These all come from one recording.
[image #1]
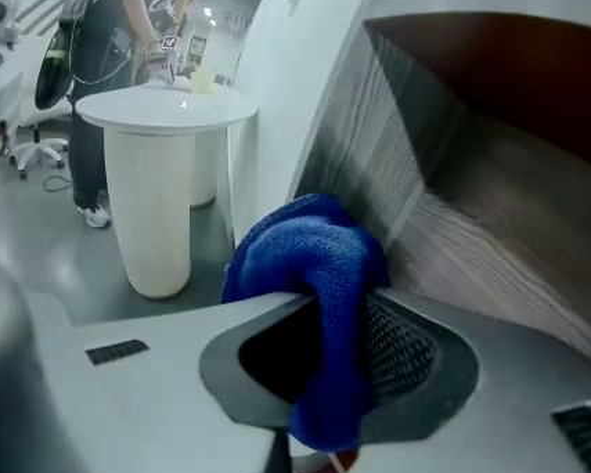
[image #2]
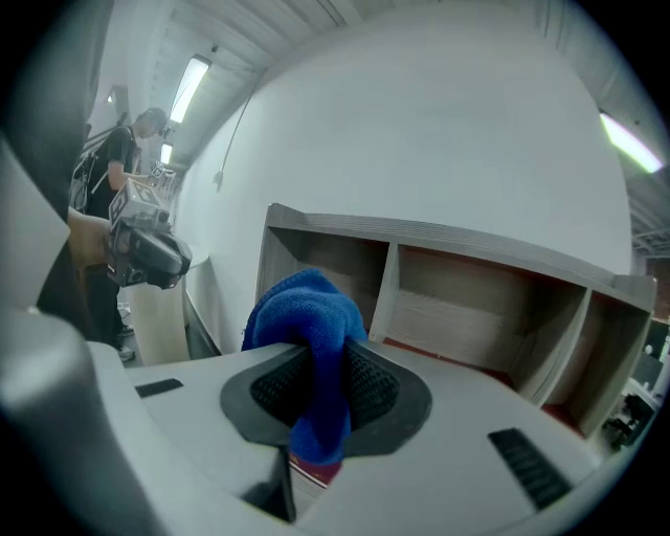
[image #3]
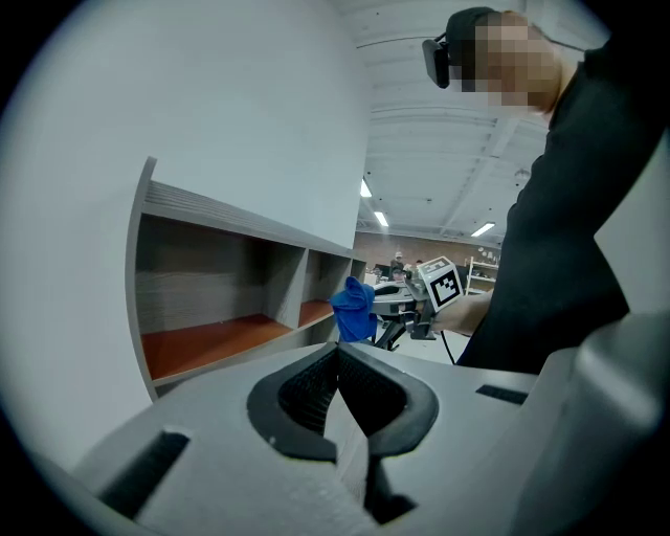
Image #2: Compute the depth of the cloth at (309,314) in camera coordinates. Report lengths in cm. 9.8
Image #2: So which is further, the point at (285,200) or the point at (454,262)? point at (285,200)
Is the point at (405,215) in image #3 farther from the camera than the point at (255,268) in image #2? yes
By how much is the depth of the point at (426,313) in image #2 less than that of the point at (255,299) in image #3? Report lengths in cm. 11.5
